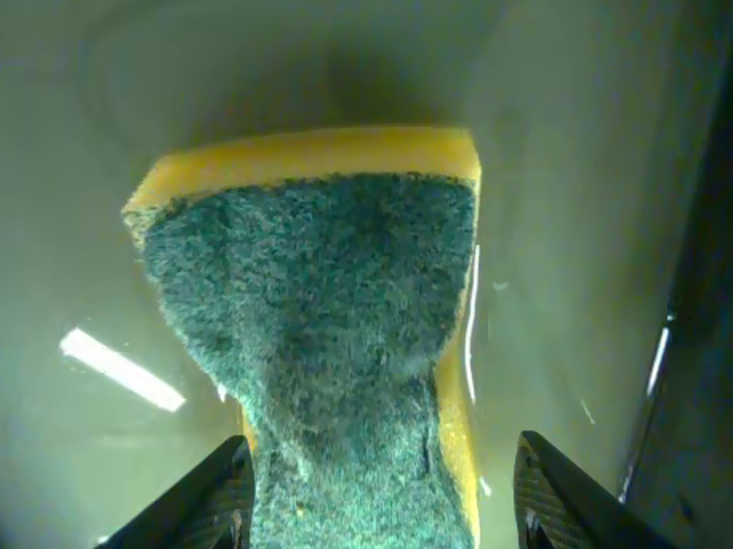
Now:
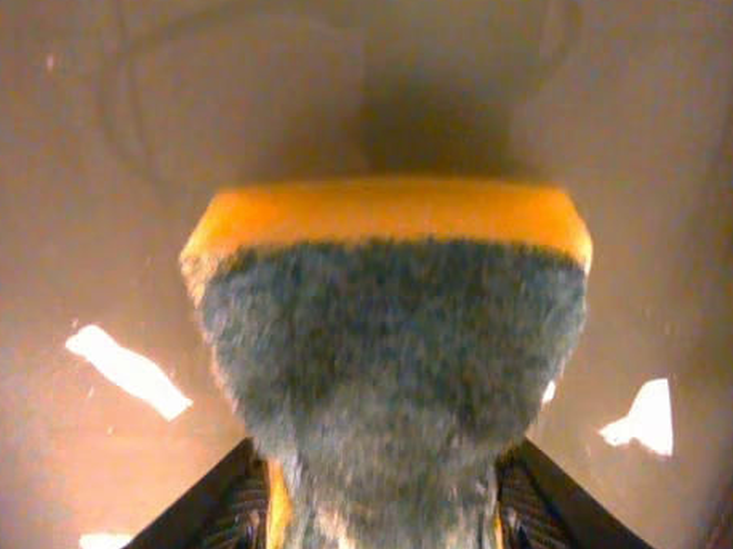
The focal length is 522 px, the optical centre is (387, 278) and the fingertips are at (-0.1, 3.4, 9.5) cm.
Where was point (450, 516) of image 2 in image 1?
[390, 429]
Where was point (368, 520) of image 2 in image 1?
[316, 438]
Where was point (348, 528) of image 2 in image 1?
[303, 449]
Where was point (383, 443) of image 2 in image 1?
[318, 364]
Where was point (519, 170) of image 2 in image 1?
[425, 115]
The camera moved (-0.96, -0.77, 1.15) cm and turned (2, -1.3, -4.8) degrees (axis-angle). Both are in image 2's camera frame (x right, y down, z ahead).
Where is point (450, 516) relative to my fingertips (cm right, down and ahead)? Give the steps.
Match in image 1: (390, 429)
Lens distortion: small
Without the rotation = (390, 429) rotated by (-2, 1.3, 4.8) degrees = (388, 449)
Shift in y = 449 - 516 = -67 px
Pixels from centre = 449 - 278 = 171 px
Depth = (focal length * move down - pixels from centre * move ahead) / shift = (522 * (-0.77) - 171 * 1.15) / (-67) = (-401.94 - 196.65) / (-67) = -598.59 / (-67) = 8.9 cm
Right of the camera = (x - centre x) * depth / focal length = (450 - 387) * 8.9 / 522 = 1.1 cm
Down from the camera = (y - centre y) * depth / focal length = (516 - 278) * 8.9 / 522 = 4.1 cm
Offset = (right, down, depth) - fingertips = (1.1, 4.1, 8.9) - (-0.1, 3.4, 9.5) = (1.2, 0.7, -0.6) cm
Between the fingers? yes
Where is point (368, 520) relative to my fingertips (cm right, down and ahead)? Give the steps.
Match in image 1: (316, 438)
Lens distortion: small
Without the rotation = (316, 438) rotated by (-2, 1.3, 4.8) degrees = (313, 452)
Shift in y = 452 - 520 = -68 px
Pixels from centre = 452 - 278 = 174 px
Depth = (focal length * move down - pixels from centre * move ahead) / shift = (522 * (-0.77) - 174 * 1.15) / (-68) = (-401.94 - 200.1) / (-68) = -602.04 / (-68) = 8.9 cm
Right of the camera = (x - centre x) * depth / focal length = (368 - 387) * 8.9 / 522 = -0.3 cm
Down from the camera = (y - centre y) * depth / focal length = (520 - 278) * 8.9 / 522 = 4.1 cm
Offset = (right, down, depth) - fingertips = (-0.3, 4.1, 8.9) - (-0.1, 3.4, 9.5) = (-0.2, 0.7, -0.6) cm
Between the fingers? yes
